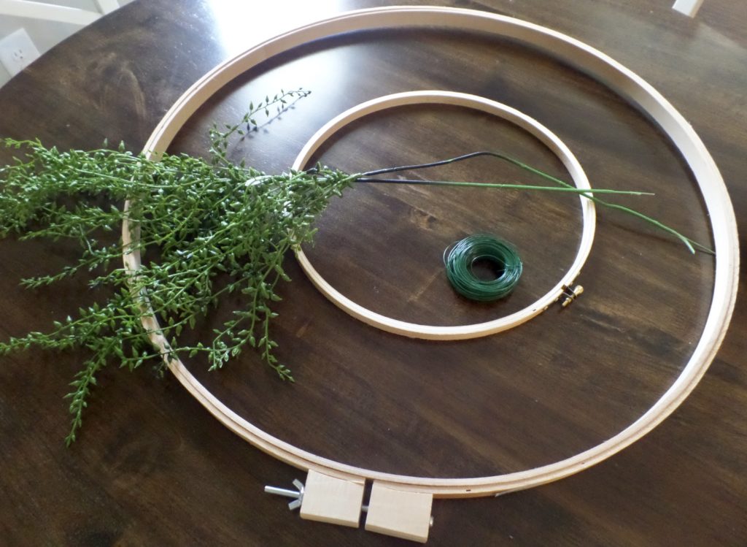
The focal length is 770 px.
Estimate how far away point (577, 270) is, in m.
0.695
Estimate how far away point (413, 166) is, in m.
0.759
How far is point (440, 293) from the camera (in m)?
0.696
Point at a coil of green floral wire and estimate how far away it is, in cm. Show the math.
Location: (486, 253)
Edge pixels: (443, 261), (521, 273)
Size in pixels = sqrt((521 - 443)^2 + (273 - 261)^2) = 79 px
Physical size: about 7.1 cm
Distance from the camera = focal length * physical size / size in pixels = 770 * 7.1 / 79 = 69.2 cm
